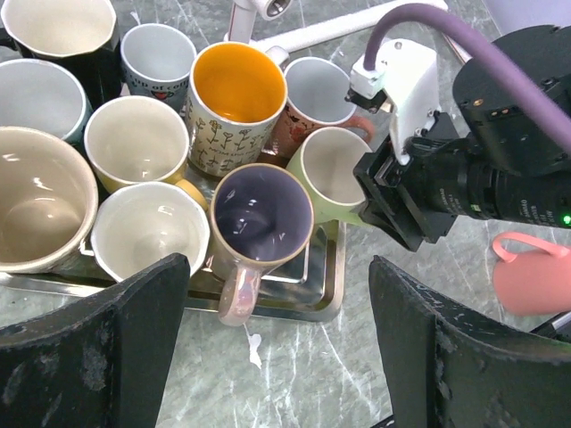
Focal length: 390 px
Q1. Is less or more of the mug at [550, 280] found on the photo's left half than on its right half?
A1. less

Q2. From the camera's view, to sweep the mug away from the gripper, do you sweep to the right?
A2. yes

